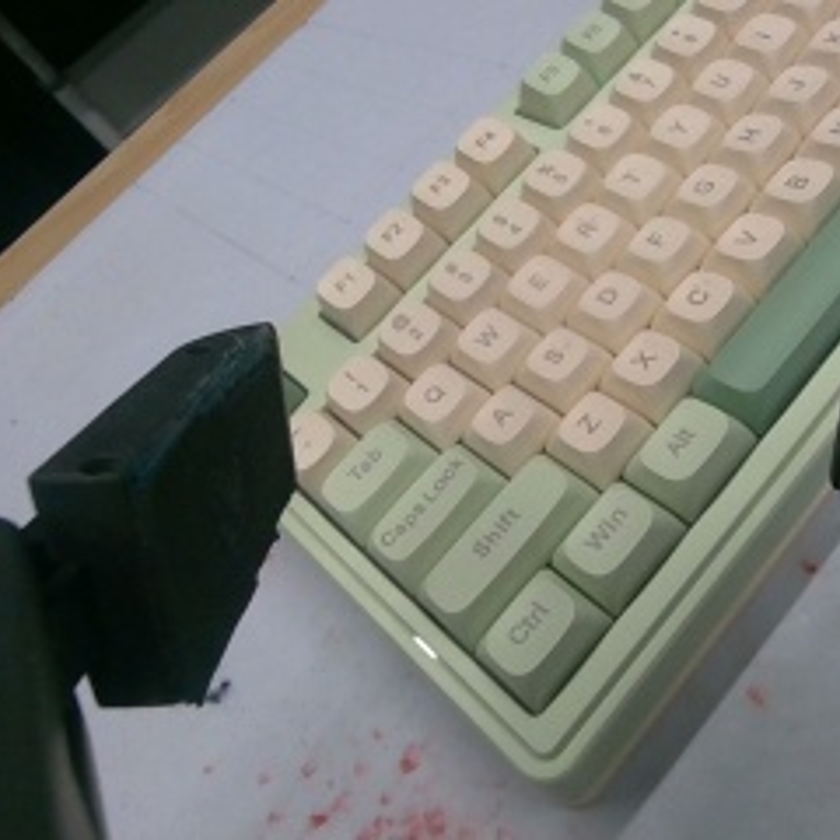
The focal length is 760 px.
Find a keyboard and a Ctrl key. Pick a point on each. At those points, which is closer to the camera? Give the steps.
Keyboard: pixel (754, 176), depth ≈ 18.4 cm
Ctrl key: pixel (544, 638), depth ≈ 14.0 cm
Compare the depths: 14.0 < 18.4
Answer: Ctrl key
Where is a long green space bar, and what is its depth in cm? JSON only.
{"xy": [750, 383], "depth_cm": 15.2}
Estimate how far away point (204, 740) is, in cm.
18.9
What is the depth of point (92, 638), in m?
0.073
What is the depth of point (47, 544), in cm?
7.1
